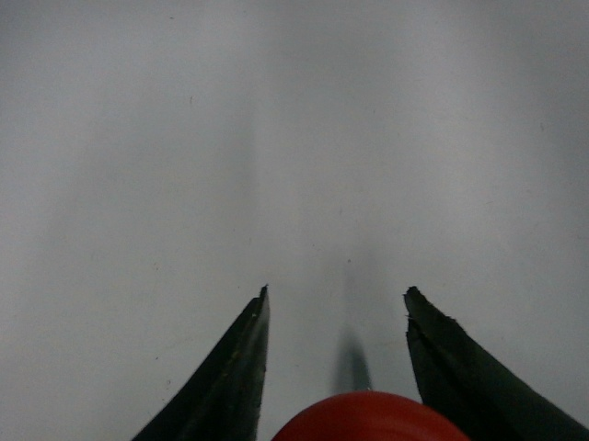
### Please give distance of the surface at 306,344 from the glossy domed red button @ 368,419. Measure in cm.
approx. 6.0 centimetres

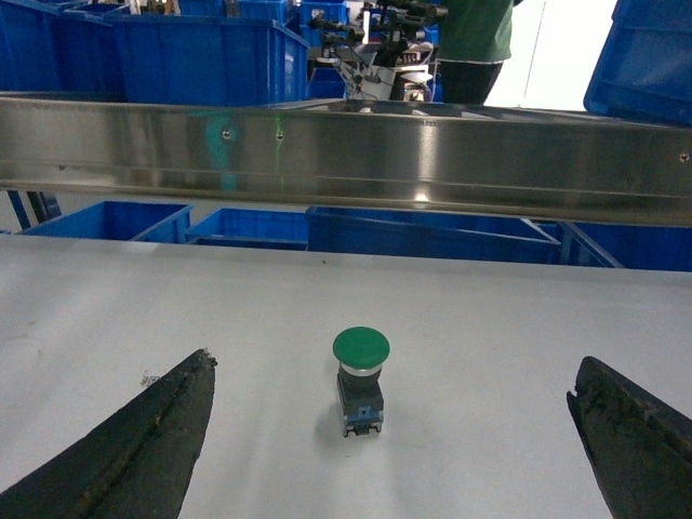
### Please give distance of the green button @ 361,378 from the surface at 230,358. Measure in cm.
approx. 14.9 centimetres

